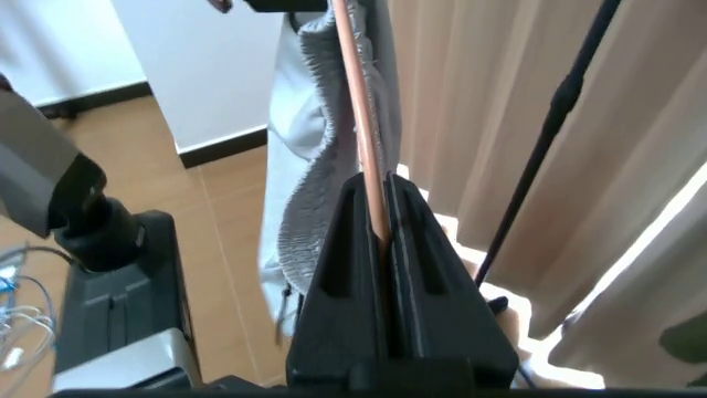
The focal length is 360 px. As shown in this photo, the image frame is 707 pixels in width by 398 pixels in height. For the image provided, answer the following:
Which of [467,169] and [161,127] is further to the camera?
[161,127]

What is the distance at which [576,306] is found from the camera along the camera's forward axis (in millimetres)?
854

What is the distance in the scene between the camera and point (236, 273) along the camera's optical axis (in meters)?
1.270

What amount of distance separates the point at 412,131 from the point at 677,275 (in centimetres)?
78.5

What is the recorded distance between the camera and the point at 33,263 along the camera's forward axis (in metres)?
1.314

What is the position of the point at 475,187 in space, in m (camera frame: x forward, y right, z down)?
(1.014, 0.352, -0.038)

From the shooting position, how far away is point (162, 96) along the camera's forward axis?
1458mm

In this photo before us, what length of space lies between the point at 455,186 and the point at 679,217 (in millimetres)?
639

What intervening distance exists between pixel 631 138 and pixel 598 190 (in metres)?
0.132

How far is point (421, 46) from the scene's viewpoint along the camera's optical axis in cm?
96.6

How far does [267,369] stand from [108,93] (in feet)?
6.051

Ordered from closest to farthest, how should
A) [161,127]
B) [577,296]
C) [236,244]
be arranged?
[577,296]
[236,244]
[161,127]

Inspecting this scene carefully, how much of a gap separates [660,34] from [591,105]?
0.154m

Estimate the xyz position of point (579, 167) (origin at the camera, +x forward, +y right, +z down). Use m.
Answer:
(0.694, 0.446, -0.065)

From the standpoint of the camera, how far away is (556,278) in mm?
898

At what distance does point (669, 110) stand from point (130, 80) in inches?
91.96

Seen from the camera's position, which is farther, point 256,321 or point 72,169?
point 256,321

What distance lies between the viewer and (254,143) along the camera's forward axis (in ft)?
5.734

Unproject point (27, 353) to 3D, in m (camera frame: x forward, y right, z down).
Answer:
(1.112, -1.021, 0.479)

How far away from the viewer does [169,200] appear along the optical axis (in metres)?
1.538

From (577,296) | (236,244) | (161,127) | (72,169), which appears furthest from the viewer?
(161,127)

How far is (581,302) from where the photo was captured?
0.832 m

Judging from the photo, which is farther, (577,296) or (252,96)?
(252,96)
